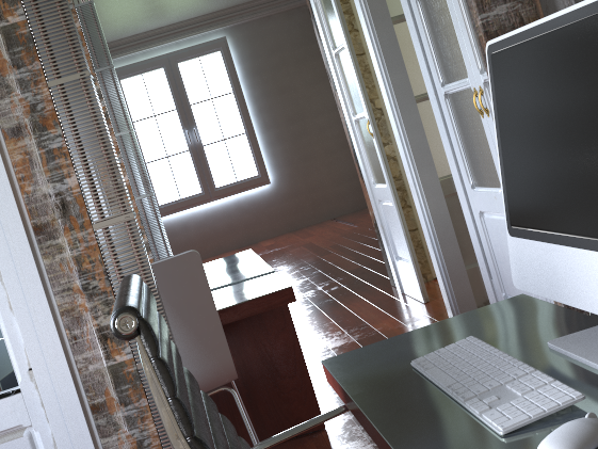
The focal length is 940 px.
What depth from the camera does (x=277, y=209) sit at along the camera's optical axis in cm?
1237

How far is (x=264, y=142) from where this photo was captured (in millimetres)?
12304

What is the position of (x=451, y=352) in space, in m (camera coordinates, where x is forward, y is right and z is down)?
(1.57, 0.25, 0.21)

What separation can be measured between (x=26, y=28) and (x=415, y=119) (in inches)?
108

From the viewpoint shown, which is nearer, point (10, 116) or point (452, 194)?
point (10, 116)

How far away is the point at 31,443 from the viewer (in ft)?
8.48

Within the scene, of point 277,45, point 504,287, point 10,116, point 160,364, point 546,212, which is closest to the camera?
point 160,364

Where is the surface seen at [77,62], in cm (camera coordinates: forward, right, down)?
(249, -59, -43)

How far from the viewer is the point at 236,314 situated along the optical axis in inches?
132

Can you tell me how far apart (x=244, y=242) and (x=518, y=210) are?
10.8 meters

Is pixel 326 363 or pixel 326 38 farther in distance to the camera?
pixel 326 38

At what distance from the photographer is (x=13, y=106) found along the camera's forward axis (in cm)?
250

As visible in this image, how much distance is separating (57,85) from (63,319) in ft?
2.06

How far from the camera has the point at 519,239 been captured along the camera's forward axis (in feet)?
5.11

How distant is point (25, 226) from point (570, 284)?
1.63m

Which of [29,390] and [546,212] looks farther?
[29,390]

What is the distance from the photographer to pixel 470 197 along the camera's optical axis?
4084 mm

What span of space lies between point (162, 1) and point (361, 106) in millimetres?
5191

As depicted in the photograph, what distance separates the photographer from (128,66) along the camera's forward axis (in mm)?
11904

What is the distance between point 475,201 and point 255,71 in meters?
8.53

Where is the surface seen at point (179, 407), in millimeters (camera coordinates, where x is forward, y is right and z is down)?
(1144, -144, 221)

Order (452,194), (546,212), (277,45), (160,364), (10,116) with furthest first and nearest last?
(277,45)
(452,194)
(10,116)
(546,212)
(160,364)

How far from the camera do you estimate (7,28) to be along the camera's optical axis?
2.49m
